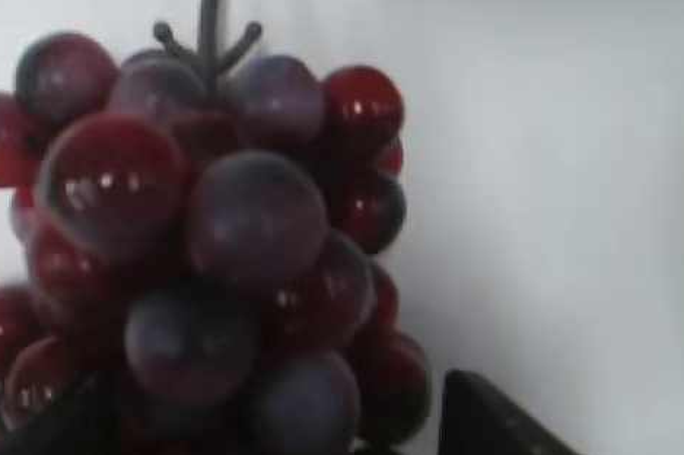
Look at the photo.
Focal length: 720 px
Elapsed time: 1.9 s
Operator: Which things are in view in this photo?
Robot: Bunch of grapes, pale surface, dark gripper fingers
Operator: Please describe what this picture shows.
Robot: A bunch of glossy red and dusky purple grapes, with a stem at the top, appears against a pale surface, with dark gripper parts along the lower edge.
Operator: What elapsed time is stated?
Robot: 1.9 s
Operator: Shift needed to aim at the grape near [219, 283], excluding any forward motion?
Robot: 0.8 cm to the left, 3.5 cm up
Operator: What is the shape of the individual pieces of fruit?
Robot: The individual pieces of fruit are round.
